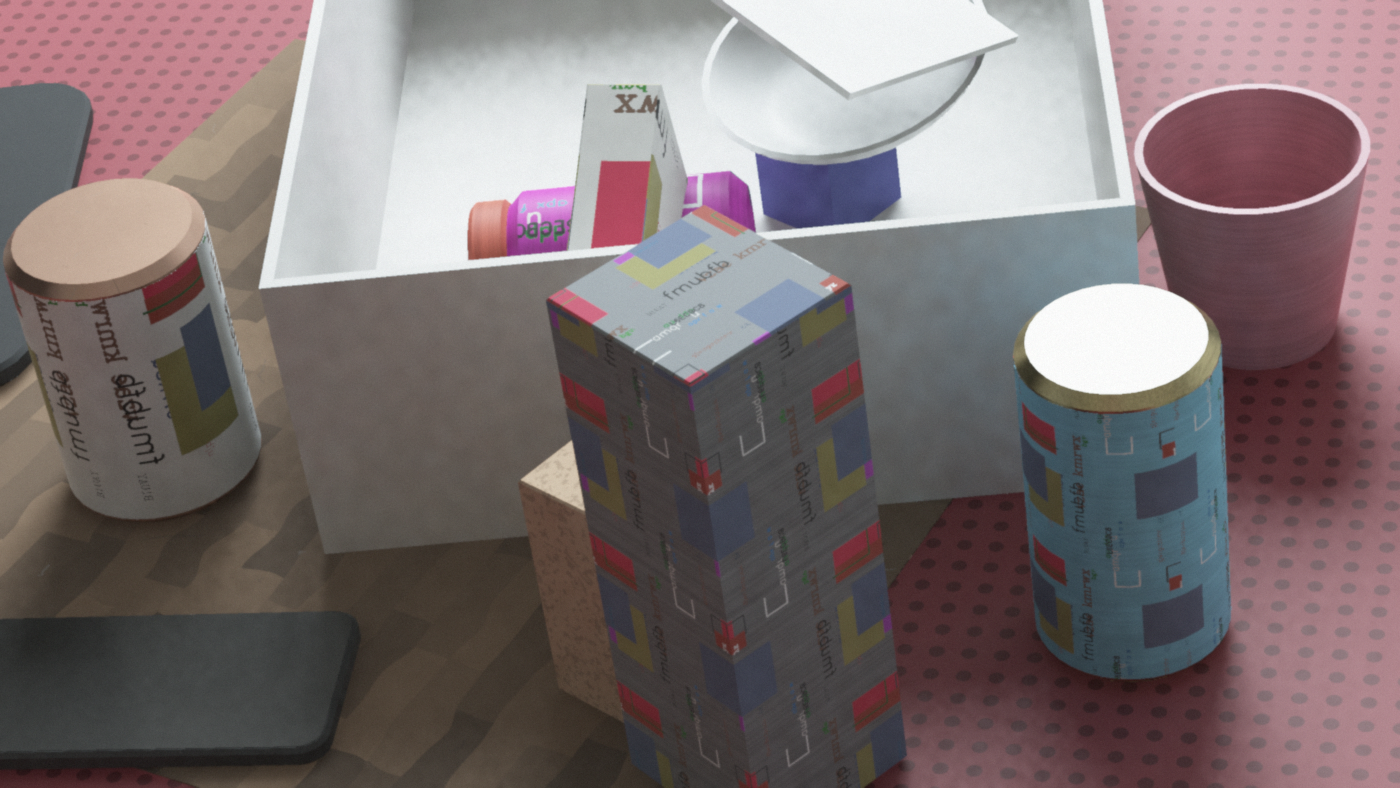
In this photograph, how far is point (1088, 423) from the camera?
3.516 feet

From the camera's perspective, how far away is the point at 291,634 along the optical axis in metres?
1.199

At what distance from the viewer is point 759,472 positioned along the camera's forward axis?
101.5 centimetres

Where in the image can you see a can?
[134,349]

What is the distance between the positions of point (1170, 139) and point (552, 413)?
257 millimetres

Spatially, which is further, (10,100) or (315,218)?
(10,100)

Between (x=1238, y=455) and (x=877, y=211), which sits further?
(x=877, y=211)

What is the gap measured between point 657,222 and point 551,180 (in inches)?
7.91

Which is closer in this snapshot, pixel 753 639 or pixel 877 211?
pixel 753 639

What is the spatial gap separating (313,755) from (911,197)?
14.52 inches

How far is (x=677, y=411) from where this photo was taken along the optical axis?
3.253ft

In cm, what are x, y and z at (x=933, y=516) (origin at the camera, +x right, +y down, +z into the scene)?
(8.3, 4.4, 122.0)

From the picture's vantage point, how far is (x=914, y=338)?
1184 mm

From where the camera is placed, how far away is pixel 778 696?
1.065m

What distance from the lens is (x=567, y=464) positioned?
44.05 inches

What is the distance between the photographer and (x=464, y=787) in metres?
1.139

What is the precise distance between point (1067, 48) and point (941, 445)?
29.7 cm

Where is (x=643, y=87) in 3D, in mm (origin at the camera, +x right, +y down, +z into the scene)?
(-20, -110, 1226)
